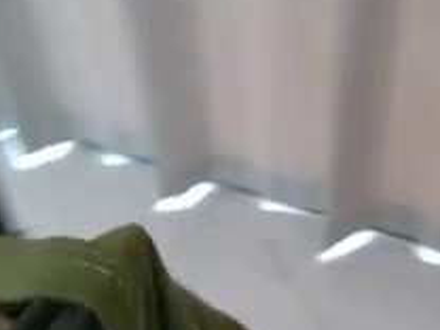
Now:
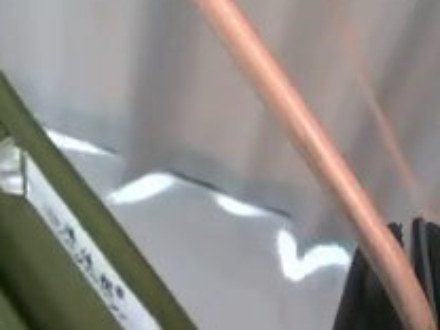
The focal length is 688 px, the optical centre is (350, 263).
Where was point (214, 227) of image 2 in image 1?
[413, 280]
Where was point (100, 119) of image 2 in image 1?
[306, 181]
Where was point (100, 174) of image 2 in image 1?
[305, 237]
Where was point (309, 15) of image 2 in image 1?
out of view
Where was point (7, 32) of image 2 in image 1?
[222, 111]
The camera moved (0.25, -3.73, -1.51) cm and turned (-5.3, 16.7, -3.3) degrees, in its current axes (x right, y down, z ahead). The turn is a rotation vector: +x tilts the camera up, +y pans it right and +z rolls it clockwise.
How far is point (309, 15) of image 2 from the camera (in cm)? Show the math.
Match in image 1: out of view, so can't triangulate
Estimated depth ≈ 115.3 cm
